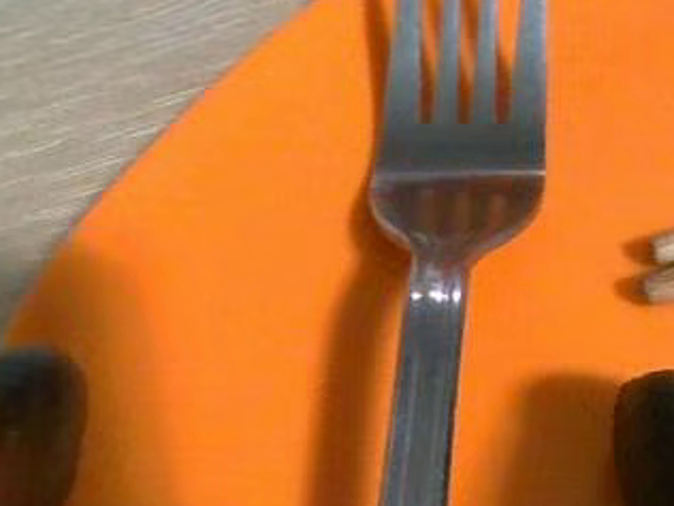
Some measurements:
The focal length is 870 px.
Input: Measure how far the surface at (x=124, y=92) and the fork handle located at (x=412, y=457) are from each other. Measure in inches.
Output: 4.1 inches
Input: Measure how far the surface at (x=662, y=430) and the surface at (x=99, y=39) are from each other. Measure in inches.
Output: 5.5 inches
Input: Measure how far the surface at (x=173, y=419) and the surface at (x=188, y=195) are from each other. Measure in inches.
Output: 1.4 inches
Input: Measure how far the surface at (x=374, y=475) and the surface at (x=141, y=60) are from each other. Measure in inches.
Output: 4.2 inches
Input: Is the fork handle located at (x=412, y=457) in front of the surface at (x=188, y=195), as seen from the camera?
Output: yes
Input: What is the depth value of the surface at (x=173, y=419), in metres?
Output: 0.109 metres
